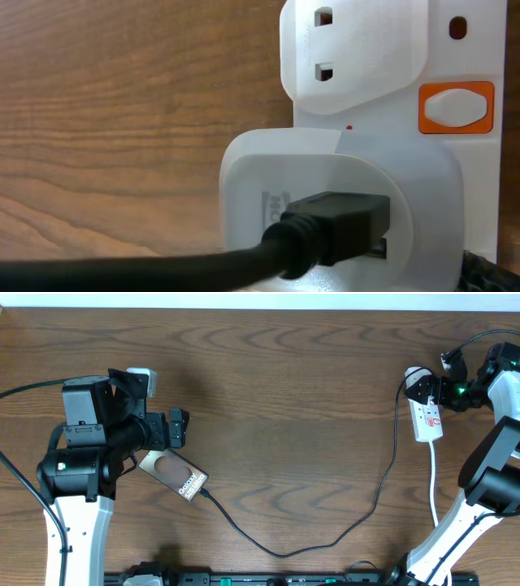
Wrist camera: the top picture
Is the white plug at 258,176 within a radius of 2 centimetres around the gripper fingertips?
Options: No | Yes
No

